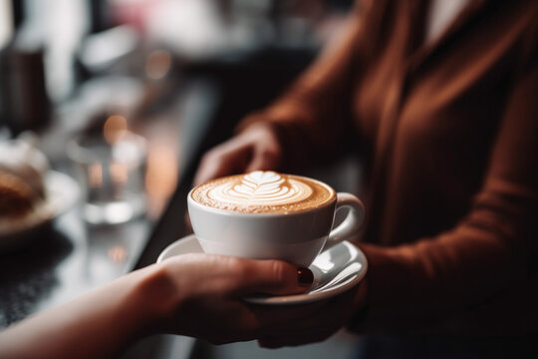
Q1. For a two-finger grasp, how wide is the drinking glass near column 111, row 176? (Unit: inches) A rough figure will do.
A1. 3in

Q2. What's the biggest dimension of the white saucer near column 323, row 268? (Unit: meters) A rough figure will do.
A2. Looks like 0.15m.

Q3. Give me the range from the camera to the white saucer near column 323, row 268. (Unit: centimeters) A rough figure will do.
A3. Depth: 60cm.

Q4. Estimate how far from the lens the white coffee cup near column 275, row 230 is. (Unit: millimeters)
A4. 545mm, roughly.

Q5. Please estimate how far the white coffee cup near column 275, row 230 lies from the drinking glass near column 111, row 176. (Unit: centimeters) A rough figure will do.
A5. roughly 35cm

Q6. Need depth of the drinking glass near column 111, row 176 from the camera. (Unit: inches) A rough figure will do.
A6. Somewhere near 33in.

